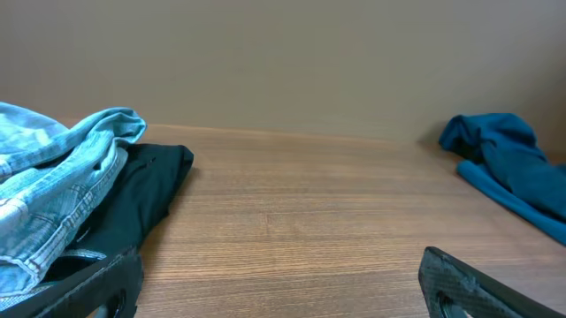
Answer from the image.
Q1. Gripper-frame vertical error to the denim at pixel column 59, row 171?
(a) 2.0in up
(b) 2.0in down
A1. b

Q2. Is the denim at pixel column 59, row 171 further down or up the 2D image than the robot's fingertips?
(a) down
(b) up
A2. b

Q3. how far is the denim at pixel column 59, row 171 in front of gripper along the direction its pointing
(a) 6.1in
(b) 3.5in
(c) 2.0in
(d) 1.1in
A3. a

